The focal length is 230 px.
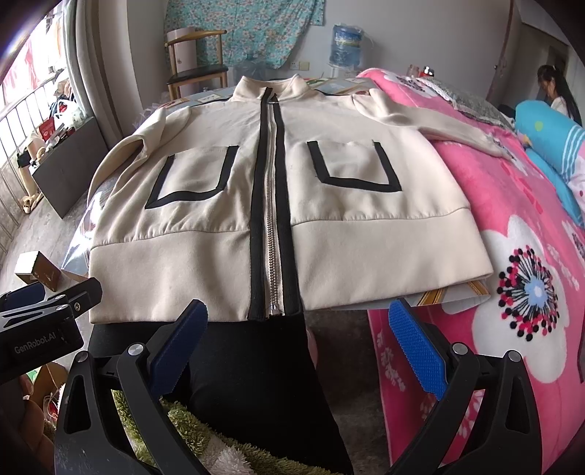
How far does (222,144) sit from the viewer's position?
0.288 m

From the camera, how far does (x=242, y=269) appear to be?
17.7 cm

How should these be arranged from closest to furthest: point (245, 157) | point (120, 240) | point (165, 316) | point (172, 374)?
point (172, 374) < point (165, 316) < point (120, 240) < point (245, 157)

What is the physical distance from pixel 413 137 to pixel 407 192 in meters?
0.128

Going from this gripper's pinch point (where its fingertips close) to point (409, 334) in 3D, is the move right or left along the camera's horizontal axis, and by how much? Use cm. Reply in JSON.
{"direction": "right", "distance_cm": 4.9}

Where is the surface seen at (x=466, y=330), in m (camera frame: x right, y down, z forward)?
(0.210, 0.113, 0.203)

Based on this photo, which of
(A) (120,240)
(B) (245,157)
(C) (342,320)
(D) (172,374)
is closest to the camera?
(D) (172,374)

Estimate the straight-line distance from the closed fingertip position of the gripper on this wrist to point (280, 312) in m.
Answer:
0.039

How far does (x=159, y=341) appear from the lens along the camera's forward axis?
69mm

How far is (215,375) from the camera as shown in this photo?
0.196 metres

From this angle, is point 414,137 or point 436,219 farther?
point 414,137

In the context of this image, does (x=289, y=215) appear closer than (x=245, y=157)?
Yes

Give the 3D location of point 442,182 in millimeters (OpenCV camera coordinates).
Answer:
(178, -71, 227)

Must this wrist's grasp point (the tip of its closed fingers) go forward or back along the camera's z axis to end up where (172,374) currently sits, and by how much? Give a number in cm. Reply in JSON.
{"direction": "back", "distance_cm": 6.4}

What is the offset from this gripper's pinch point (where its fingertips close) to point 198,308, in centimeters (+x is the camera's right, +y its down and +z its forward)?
(-4.9, -0.4, -3.2)

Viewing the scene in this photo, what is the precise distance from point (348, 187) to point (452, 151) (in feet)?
0.851

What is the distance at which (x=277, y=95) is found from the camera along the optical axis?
38.8 cm

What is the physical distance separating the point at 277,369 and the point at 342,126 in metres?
0.340

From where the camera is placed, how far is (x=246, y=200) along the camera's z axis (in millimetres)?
219

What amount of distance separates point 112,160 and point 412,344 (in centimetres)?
39.5

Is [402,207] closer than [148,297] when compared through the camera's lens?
No

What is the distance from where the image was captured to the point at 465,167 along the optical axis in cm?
28.4

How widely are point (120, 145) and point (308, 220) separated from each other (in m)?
0.295

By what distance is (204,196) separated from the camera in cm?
22.5

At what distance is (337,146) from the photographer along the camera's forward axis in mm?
278

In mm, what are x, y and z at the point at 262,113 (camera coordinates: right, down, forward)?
(-60, -222, 346)

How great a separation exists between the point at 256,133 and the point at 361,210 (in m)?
0.201
